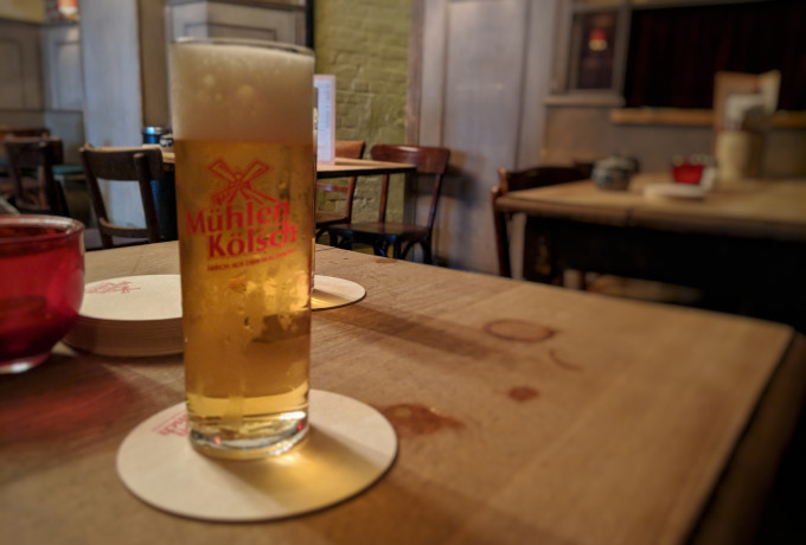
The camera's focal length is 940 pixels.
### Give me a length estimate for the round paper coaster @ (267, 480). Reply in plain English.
Physically, the round paper coaster @ (267, 480) is about 10.1 cm in length.

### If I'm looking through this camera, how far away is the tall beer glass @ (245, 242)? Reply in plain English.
The distance from the camera to the tall beer glass @ (245, 242) is 35.1 cm.

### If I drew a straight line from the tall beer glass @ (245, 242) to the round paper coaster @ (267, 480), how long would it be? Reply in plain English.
As the crow flies, the tall beer glass @ (245, 242) to the round paper coaster @ (267, 480) is 8.7 cm.

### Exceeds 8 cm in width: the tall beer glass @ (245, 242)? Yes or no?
no

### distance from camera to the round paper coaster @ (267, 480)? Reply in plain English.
The range from the camera to the round paper coaster @ (267, 480) is 34.0 cm.

